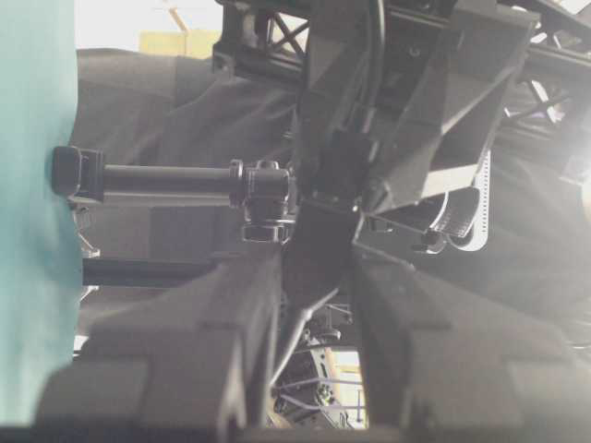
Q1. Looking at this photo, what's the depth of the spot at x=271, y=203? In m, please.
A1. 0.490 meters

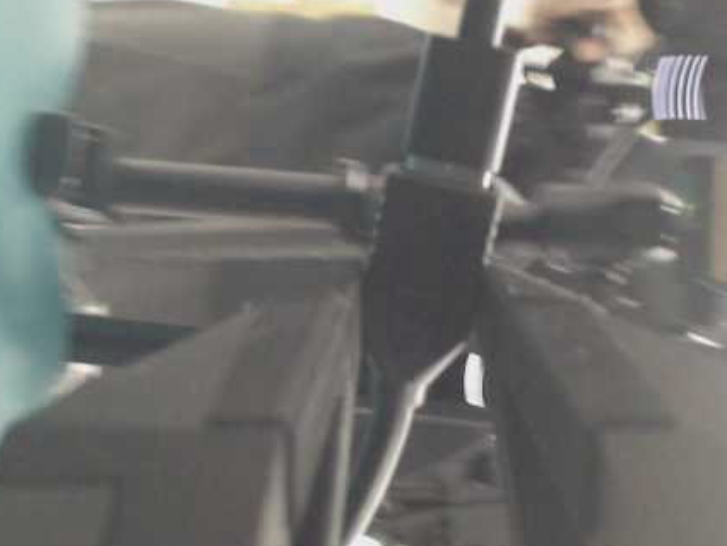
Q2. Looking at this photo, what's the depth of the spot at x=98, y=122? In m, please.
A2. 0.927 meters

